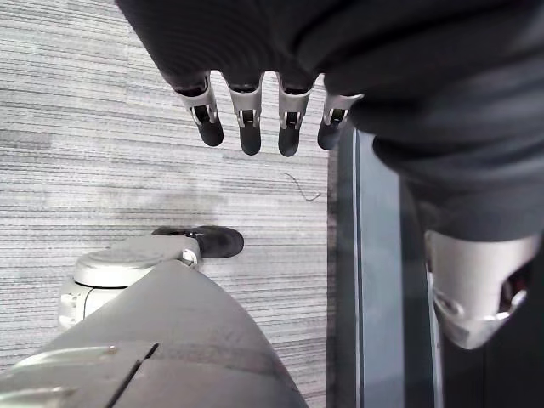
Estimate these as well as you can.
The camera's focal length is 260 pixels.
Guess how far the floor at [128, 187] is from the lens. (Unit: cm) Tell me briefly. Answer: Roughly 53.1cm from the viewpoint.
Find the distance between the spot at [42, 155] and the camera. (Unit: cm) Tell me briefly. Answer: Roughly 49.5cm from the viewpoint.
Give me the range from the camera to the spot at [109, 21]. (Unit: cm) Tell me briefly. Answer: Roughly 54.2cm.
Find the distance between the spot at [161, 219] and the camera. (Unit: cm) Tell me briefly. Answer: Around 54.2cm.
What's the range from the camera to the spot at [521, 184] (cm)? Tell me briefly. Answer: Around 6.1cm.
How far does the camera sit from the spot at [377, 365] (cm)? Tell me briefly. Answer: About 48.8cm from the camera.
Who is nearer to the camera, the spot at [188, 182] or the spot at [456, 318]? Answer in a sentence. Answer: That would be the spot at [456, 318].
